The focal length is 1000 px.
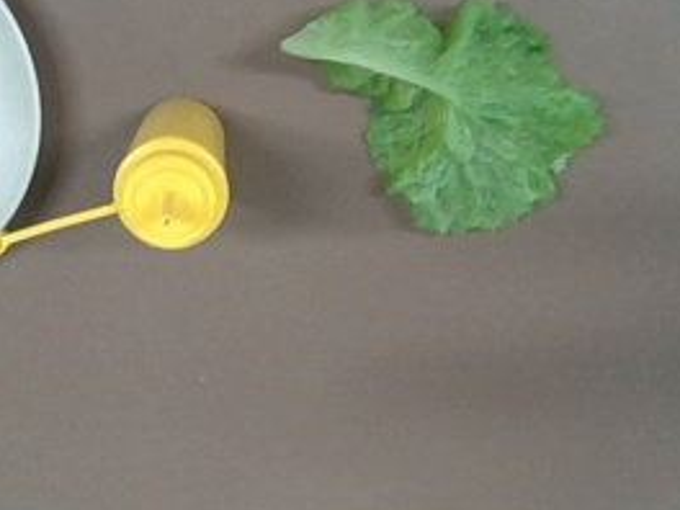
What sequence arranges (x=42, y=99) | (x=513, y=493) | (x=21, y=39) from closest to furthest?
1. (x=21, y=39)
2. (x=42, y=99)
3. (x=513, y=493)

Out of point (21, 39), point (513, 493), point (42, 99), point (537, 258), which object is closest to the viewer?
point (21, 39)

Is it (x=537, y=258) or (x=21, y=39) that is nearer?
(x=21, y=39)

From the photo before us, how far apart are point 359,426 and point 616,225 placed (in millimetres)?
188

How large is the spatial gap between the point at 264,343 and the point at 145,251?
8.8 cm

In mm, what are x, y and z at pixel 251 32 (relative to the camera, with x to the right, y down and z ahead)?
(-48, -118, 531)

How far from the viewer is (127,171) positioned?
40.7 cm

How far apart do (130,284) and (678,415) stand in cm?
33.4

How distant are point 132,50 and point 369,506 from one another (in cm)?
30.7

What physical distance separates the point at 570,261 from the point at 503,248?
3.9cm

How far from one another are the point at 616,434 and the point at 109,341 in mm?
307

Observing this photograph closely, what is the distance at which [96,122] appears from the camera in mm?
539

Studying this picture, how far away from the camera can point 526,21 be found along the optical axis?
21.24 inches

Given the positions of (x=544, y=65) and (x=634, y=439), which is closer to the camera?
(x=544, y=65)

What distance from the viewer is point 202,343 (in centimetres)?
57.9

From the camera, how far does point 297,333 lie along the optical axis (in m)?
0.581

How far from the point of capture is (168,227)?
0.404 meters

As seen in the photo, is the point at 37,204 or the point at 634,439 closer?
the point at 37,204

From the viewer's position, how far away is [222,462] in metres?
0.601

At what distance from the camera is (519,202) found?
1.816 ft

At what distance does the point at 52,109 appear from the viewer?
535mm

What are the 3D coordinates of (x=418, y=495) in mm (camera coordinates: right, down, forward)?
(47, 148, 614)

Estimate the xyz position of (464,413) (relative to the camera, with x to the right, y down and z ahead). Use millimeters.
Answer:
(73, 95, 601)
